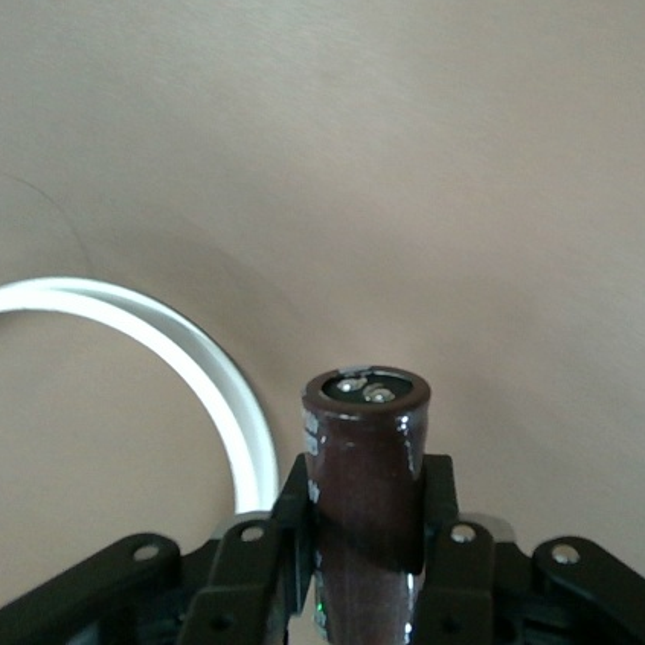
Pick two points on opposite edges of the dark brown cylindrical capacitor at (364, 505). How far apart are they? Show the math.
Real size ≈ 2.4 cm
Endpoints: (316, 505), (423, 505)
Size in the image = 423 − 316 = 107 px
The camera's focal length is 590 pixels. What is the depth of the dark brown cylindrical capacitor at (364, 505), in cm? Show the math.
Depth = focal length × real size / size in the image = 590 × 2.4 / 107 = 13.2 cm
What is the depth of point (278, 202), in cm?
22.4
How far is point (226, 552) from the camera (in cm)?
11.2
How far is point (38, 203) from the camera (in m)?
0.231
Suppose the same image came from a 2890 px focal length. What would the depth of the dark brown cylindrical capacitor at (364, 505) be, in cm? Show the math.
Depth = focal length × real size / size in the image = 2890 × 2.4 / 107 = 64.8 cm
